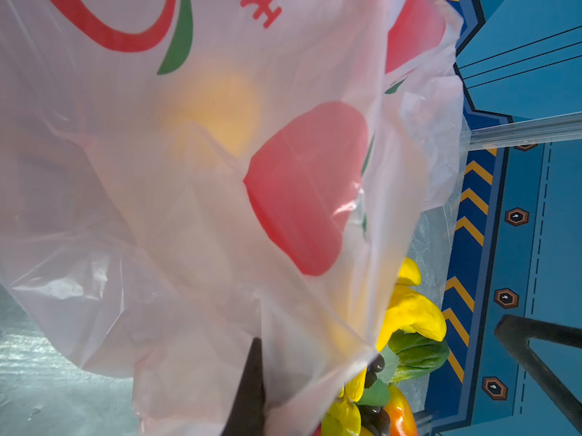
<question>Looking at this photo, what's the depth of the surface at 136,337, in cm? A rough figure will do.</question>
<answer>17</answer>
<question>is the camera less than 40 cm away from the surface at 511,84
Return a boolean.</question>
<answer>False</answer>
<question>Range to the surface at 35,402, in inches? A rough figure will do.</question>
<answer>6</answer>
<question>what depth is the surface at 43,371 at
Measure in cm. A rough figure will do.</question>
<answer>15</answer>
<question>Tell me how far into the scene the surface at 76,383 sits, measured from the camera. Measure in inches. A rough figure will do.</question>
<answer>6</answer>
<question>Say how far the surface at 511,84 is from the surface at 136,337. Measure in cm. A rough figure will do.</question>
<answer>82</answer>
